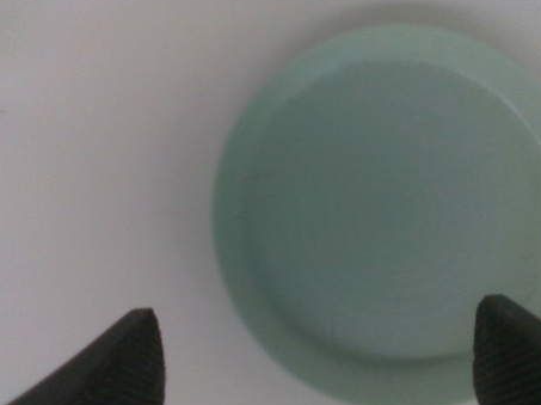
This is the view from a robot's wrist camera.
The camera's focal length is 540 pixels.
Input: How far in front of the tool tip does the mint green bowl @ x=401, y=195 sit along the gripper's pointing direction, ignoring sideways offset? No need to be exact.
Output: Approx. 0.16 metres.
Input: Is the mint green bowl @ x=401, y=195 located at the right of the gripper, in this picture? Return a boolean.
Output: True
